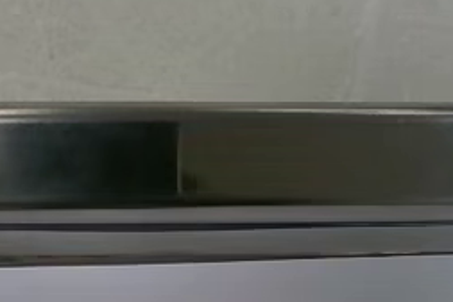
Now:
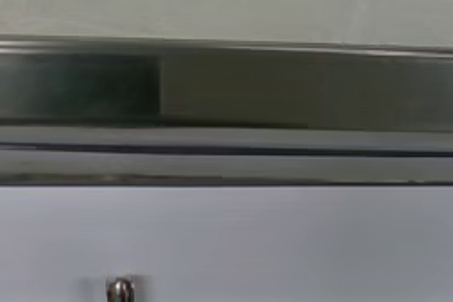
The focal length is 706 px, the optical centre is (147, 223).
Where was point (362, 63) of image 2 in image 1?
[370, 125]
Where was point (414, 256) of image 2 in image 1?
out of view
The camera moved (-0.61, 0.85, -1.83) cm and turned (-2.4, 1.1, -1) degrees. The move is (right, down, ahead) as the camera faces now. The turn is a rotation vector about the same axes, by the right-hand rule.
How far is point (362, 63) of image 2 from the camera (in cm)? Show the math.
In image 1: (370, 125)
Lens distortion: small
Corrected for the turn = (370, 125) rotated by (2.4, -1.1, 1) degrees = (359, 99)
Disparity in y = 99 − 63 = 36 px
Pixels from centre = 99 − 223 = -124 px
Depth = (focal length × move down − pixels from centre × move ahead) ÷ disparity = (706 × 0.85 − (-124) × (-1.83)) ÷ 36 = (600.1 − 226.92) ÷ 36 = 373.18 ÷ 36 = 10.4 cm
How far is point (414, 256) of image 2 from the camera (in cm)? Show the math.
In image 1: out of view, so can't triangulate
Depth ≈ 14.2 cm
